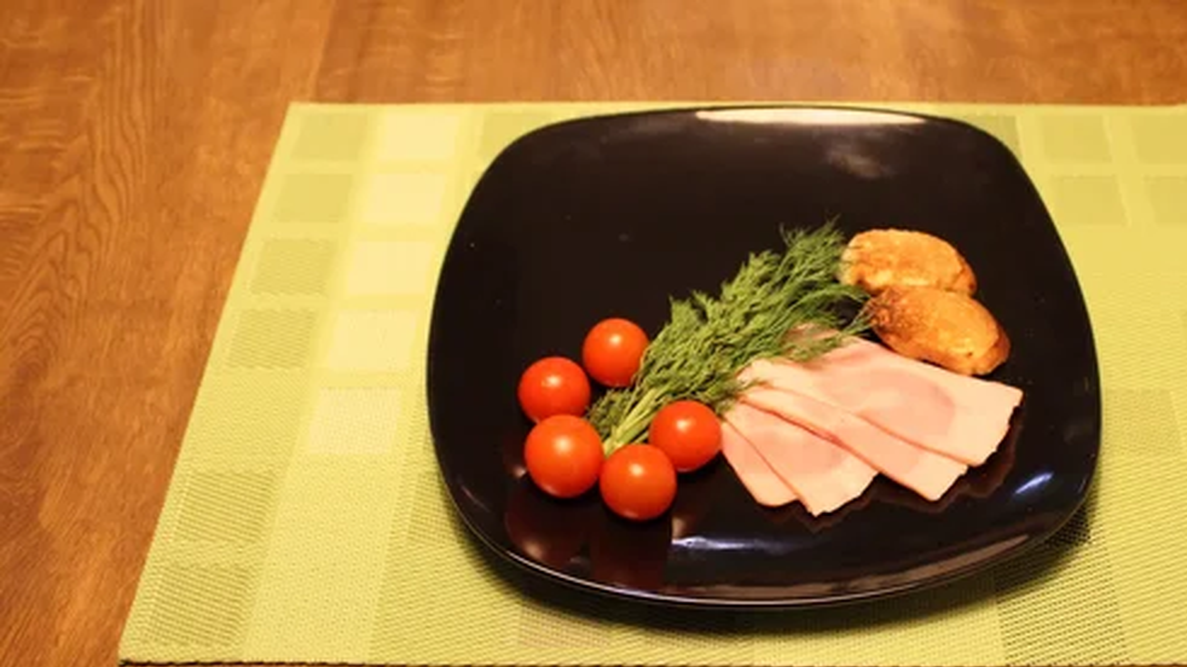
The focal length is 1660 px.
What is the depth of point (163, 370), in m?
0.708
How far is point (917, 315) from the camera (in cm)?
67.7
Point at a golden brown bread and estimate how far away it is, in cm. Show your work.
Pixel: (939, 329)
Edge pixels: (866, 303), (1006, 351)
Span in pixels = √((1006 − 866)² + (351 − 303)²) = 148 px
True span ≈ 6.0 cm
Distance from the camera = focal length × true span ÷ span in pixels = 1660 × 6.0 ÷ 148 = 67.3 cm
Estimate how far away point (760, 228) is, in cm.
73.1
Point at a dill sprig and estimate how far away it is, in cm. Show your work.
Pixel: (738, 332)
Edge pixels: (595, 426), (844, 247)
Span in pixels = √((844 − 595)² + (426 − 247)²) = 307 px
True span ≈ 12.3 cm
Distance from the camera = focal length × true span ÷ span in pixels = 1660 × 12.3 ÷ 307 = 66.5 cm
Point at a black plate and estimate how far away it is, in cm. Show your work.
Pixel: (695, 238)
Edge pixels: (433, 315), (1096, 373)
Span in pixels = √((1096 − 433)² + (373 − 315)²) = 666 px
True span ≈ 28.1 cm
Distance from the camera = focal length × true span ÷ span in pixels = 1660 × 28.1 ÷ 666 = 70.0 cm
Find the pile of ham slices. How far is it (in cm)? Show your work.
Pixel: (859, 426)
Edge pixels: (724, 438), (1011, 414)
Span in pixels = √((1011 − 724)² + (438 − 414)²) = 288 px
True span ≈ 11.2 cm
Distance from the camera = focal length × true span ÷ span in pixels = 1660 × 11.2 ÷ 288 = 64.6 cm
